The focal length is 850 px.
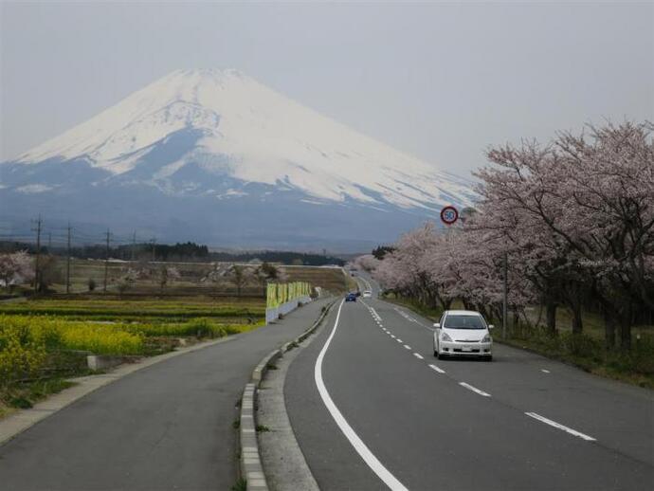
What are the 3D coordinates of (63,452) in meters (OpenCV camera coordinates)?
(-2.77, 2.18, 8.95)

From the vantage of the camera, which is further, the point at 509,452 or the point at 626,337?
the point at 626,337

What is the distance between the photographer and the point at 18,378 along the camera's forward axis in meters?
16.4

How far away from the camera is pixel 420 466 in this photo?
852 centimetres

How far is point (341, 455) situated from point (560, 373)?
12787 mm

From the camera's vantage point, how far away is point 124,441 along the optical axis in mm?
9766

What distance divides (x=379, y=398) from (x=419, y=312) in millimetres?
64519

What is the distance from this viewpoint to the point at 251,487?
7039mm

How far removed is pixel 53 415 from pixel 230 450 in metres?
3.48

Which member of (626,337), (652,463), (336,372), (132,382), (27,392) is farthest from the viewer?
(626,337)

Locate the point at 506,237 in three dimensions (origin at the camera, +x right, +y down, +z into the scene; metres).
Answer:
(6.25, -0.28, 29.62)

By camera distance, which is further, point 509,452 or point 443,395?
point 443,395

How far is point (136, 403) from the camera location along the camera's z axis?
43.2 ft

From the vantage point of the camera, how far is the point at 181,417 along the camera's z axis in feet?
38.6

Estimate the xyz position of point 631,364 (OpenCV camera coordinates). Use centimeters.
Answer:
(721, 281, 2016)

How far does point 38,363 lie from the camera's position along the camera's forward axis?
17906mm

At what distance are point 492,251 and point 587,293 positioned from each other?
5.07m

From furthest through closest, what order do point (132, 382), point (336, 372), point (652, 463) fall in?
point (336, 372) → point (132, 382) → point (652, 463)

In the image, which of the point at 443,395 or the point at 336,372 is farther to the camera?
the point at 336,372

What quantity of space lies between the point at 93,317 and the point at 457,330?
37.9 m

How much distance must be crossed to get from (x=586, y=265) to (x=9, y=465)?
689 inches

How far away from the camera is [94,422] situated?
11.1 metres

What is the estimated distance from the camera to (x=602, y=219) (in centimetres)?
2345
